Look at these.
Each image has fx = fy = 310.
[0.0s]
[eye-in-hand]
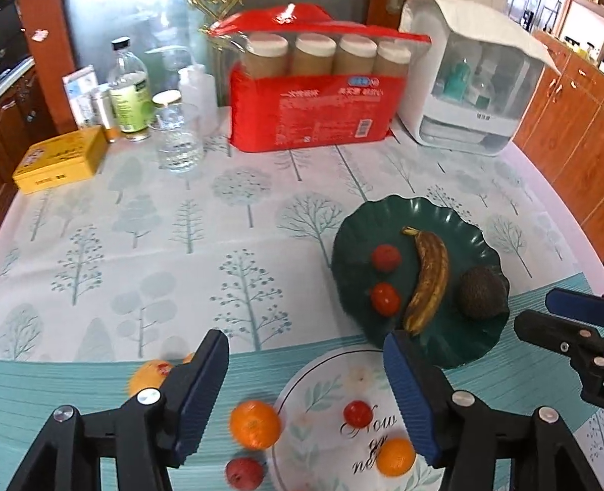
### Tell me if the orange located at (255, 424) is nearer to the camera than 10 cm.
no

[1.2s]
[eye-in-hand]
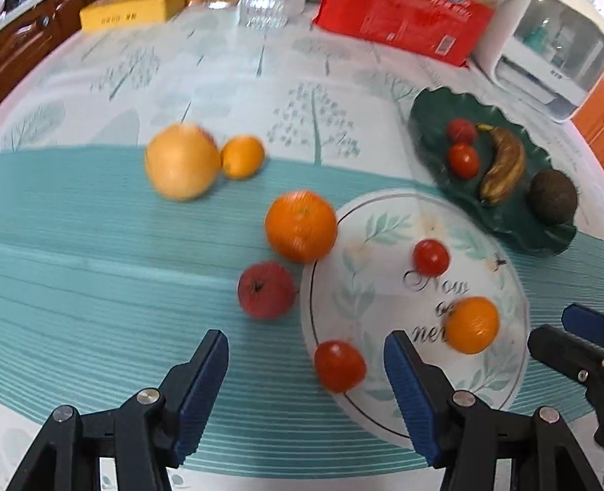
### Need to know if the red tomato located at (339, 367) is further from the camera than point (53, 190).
no

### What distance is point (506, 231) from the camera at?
~22.4 cm

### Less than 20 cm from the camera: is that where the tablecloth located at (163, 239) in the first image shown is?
no

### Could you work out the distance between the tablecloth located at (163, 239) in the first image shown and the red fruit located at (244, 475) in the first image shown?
~29.4 cm

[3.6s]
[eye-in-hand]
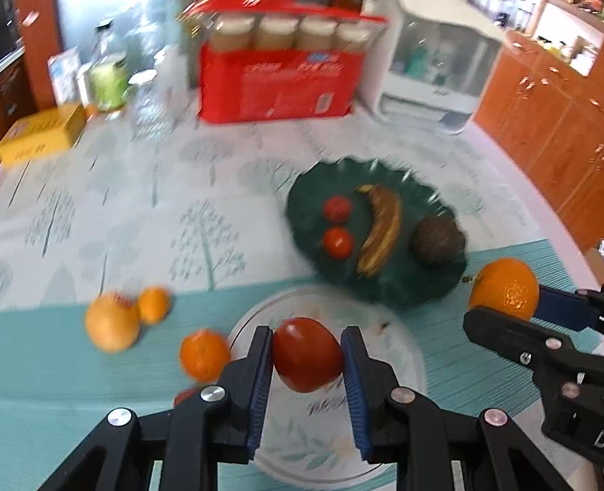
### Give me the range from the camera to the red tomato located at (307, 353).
~10.6 cm

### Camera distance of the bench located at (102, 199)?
~36.6 cm

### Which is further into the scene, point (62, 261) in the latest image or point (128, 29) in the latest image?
point (128, 29) in the latest image

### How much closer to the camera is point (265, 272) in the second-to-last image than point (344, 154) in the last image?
32.9 cm

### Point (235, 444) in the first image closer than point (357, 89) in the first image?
yes

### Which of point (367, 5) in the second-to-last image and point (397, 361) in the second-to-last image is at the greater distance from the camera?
point (367, 5) in the second-to-last image

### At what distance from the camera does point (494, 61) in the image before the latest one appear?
~41.9 cm

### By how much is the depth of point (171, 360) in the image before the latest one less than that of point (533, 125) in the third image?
134.1 cm

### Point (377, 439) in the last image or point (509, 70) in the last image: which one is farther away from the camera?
point (509, 70) in the last image

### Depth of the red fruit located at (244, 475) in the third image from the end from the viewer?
~20.5 cm

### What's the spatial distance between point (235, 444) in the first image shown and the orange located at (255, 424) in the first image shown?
~4.4 cm

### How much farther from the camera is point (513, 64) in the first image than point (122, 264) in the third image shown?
8.7 cm

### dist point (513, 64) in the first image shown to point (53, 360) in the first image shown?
~83.8 cm

